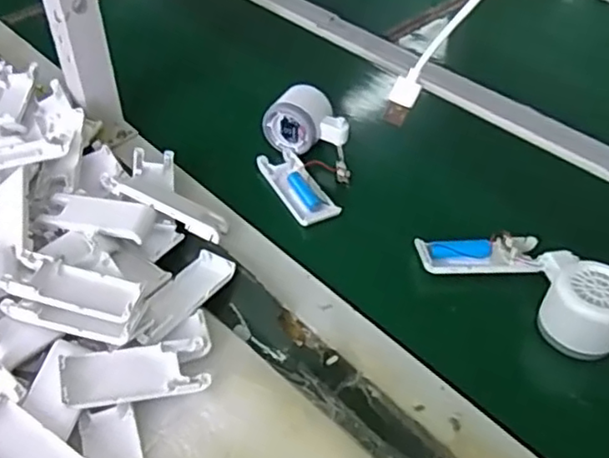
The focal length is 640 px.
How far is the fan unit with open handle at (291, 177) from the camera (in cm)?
63.1
